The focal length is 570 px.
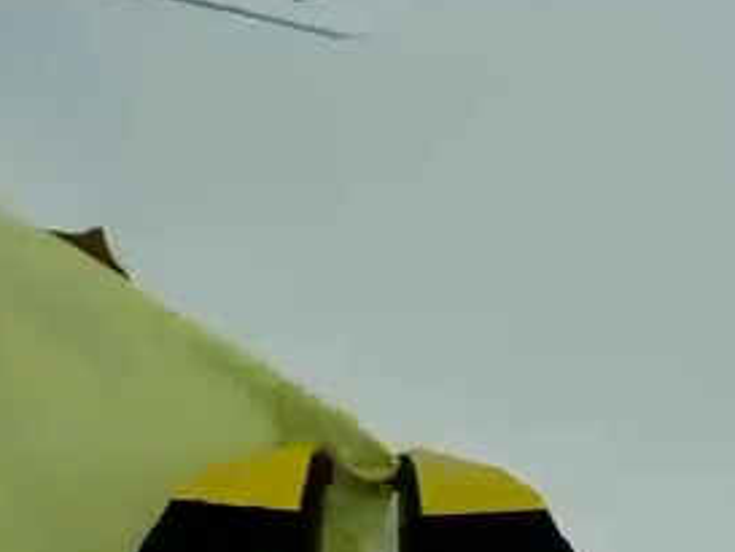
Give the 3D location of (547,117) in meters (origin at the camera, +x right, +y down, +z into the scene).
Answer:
(0.077, -0.065, 0.227)

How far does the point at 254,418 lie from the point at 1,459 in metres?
0.073

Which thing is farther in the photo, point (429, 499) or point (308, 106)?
point (308, 106)

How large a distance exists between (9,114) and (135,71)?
6.5 centimetres

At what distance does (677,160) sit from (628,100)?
4.0 cm

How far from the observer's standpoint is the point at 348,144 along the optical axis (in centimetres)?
21.2

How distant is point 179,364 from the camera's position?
5.94 inches

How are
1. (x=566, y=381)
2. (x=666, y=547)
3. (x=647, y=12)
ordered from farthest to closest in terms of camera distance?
1. (x=647, y=12)
2. (x=566, y=381)
3. (x=666, y=547)

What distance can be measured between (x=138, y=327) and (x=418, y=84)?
15.4cm

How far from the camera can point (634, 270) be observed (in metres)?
0.182

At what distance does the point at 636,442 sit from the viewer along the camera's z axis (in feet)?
0.480

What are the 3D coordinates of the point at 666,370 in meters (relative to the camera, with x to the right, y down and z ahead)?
(0.092, 0.032, 0.160)

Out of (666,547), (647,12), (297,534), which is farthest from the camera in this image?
(647,12)

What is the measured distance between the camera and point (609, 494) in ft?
0.453

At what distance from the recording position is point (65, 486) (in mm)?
127

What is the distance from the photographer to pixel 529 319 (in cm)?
17.1

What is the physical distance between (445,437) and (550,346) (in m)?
0.043

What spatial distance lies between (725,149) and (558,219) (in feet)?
0.349

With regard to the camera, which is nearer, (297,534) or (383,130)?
(297,534)

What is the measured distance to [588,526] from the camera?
133 mm

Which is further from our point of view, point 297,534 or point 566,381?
point 566,381

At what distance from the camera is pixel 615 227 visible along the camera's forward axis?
192 millimetres

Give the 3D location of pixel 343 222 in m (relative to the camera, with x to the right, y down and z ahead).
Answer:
(-0.008, -0.018, 0.190)
